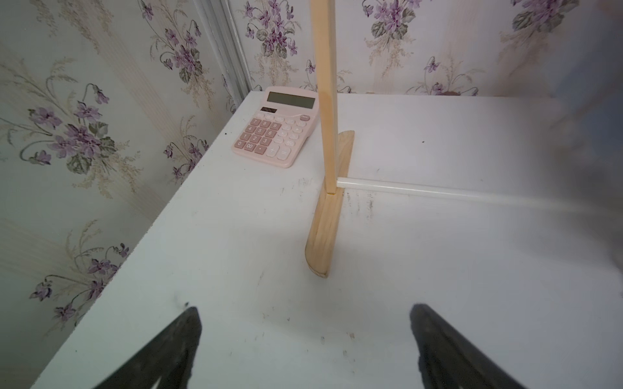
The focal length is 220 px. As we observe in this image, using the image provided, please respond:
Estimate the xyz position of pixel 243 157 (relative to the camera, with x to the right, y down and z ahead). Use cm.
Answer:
(-10.7, -5.3, 36.4)

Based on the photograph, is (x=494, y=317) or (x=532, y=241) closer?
(x=494, y=317)

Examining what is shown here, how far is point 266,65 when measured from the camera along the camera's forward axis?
0.485 m

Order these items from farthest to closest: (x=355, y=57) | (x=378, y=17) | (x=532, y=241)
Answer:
(x=355, y=57) > (x=378, y=17) > (x=532, y=241)

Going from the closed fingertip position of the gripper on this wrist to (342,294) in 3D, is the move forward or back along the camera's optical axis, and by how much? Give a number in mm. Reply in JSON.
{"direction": "forward", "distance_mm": 123}

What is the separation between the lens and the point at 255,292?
0.232m

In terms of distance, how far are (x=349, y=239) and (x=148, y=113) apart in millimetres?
352

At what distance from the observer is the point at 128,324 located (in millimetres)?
231

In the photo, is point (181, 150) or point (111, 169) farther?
point (181, 150)

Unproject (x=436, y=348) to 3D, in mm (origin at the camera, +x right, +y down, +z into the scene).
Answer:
(46, 53, 78)

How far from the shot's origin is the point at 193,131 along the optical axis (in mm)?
423

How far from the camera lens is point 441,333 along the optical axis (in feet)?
0.248

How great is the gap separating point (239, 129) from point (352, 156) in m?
0.223

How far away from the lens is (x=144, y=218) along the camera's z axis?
1.165 feet

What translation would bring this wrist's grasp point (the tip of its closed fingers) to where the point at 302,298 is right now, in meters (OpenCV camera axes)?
(-0.006, 0.051, 0.126)

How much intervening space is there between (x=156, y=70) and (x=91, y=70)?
8.8cm

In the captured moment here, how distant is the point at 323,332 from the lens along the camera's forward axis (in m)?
0.201

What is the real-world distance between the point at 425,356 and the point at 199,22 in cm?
53.6

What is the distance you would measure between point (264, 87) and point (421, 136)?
1.214 ft

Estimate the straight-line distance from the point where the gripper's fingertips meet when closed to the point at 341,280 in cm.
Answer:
14.0

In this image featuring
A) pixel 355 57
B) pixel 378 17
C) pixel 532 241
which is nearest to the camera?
pixel 532 241

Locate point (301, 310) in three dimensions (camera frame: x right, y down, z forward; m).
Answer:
(-0.006, 0.109, 0.215)

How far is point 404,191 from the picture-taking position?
27.5cm

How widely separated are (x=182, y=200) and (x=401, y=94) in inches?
17.33

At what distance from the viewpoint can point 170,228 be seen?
300mm

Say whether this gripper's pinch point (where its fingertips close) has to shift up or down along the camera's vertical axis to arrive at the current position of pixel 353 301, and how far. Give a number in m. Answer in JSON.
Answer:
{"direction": "down", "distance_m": 0.050}

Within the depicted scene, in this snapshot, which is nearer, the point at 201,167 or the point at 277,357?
the point at 277,357
